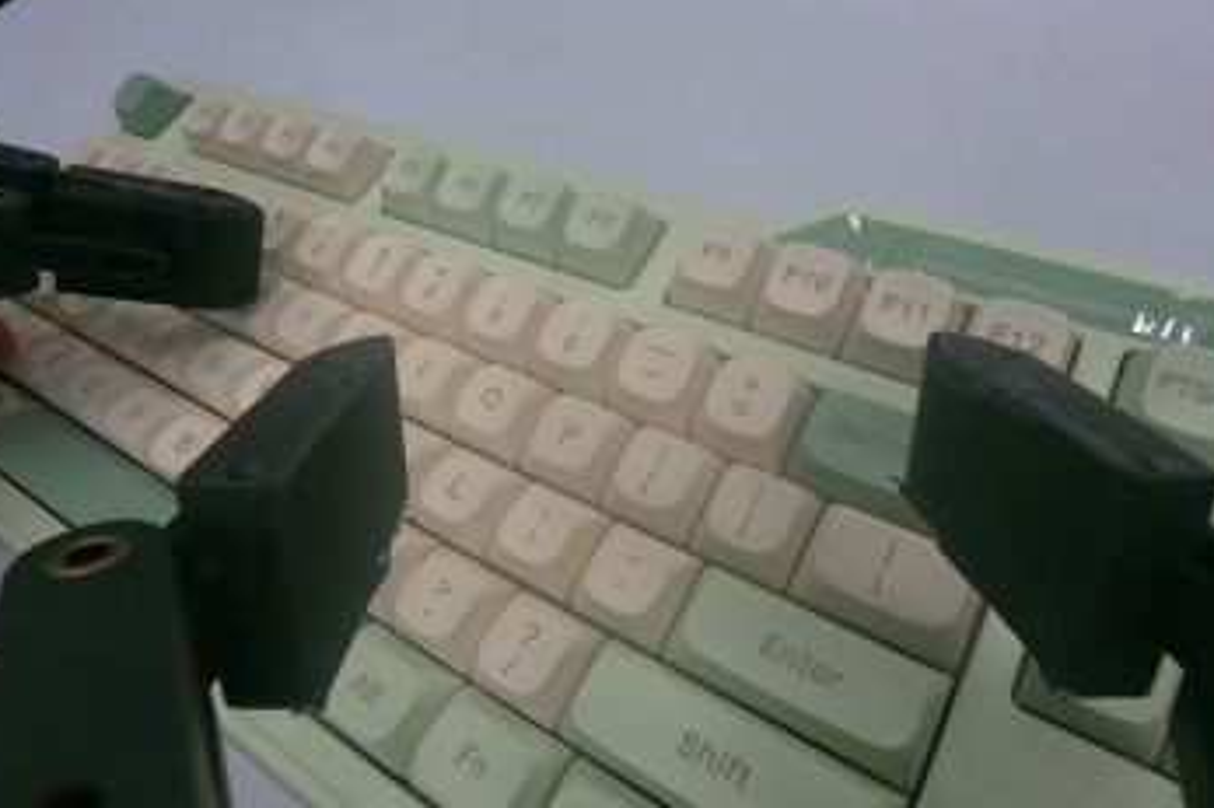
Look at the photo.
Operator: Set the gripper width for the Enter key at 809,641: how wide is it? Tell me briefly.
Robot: Width-wise, the Enter key at 809,641 comes in at 1.7 cm.
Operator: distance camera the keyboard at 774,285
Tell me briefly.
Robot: In this image, the depth of the keyboard at 774,285 is roughly 14.7 cm.
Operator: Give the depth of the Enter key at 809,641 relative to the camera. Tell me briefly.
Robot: The Enter key at 809,641 appears at a camera distance of 11.3 cm.
